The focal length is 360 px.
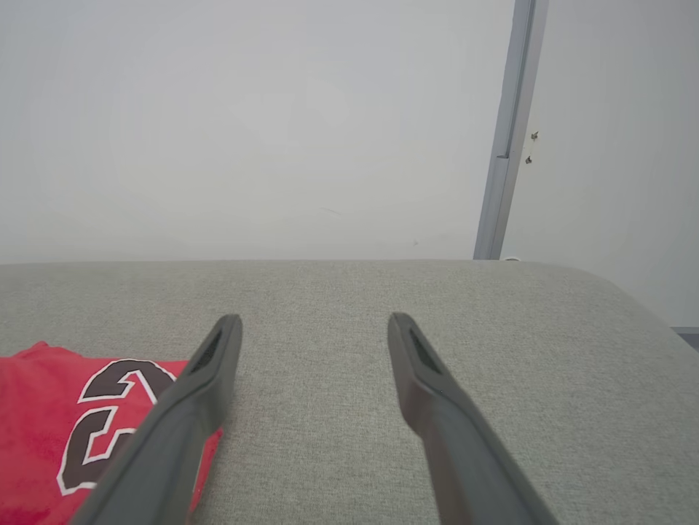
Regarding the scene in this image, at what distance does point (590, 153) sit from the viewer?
64.1 cm

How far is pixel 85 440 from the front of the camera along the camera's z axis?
0.561 ft

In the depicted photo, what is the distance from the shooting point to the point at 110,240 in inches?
24.85

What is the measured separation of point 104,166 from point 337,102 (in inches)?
16.16

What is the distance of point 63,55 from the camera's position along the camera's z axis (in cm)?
48.5

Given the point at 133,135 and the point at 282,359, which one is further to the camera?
the point at 133,135

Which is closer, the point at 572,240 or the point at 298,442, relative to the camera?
the point at 298,442

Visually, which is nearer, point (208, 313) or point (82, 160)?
point (208, 313)

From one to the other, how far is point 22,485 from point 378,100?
56.8 centimetres

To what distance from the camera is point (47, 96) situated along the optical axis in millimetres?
510

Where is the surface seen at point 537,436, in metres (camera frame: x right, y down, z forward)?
(0.122, 0.113, 0.246)

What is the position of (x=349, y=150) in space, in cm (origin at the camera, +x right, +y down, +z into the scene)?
(0.0, -18.0, 58.2)

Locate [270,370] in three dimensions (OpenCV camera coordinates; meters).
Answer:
(-0.063, 0.086, 0.283)

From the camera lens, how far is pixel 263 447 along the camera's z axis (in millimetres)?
228

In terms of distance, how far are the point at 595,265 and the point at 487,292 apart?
18.19 inches

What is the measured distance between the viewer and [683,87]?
0.60 meters

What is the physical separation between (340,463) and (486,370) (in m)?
0.14

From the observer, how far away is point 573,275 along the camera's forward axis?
0.47 m

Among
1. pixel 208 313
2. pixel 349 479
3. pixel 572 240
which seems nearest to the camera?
pixel 349 479

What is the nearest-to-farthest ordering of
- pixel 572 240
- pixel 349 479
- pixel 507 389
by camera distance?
pixel 349 479 < pixel 507 389 < pixel 572 240

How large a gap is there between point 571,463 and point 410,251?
464 millimetres

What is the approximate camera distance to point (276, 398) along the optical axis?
25.9cm

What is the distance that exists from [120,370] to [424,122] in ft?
1.72
